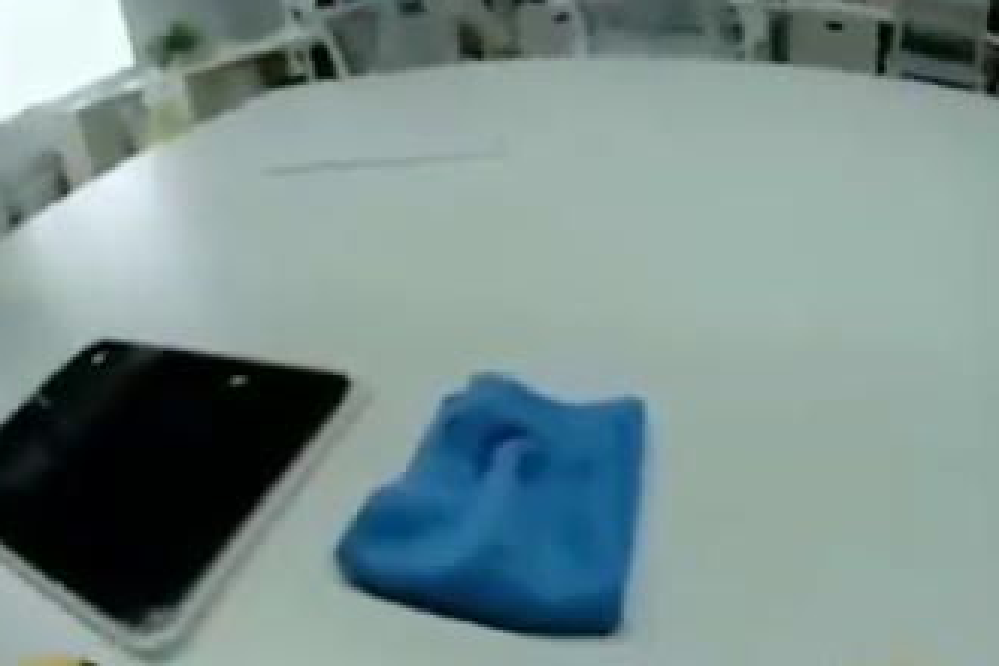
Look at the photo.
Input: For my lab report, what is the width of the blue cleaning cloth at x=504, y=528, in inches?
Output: It's about 3.5 in across.
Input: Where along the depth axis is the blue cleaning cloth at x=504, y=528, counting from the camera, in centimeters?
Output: That's 20.6 cm.
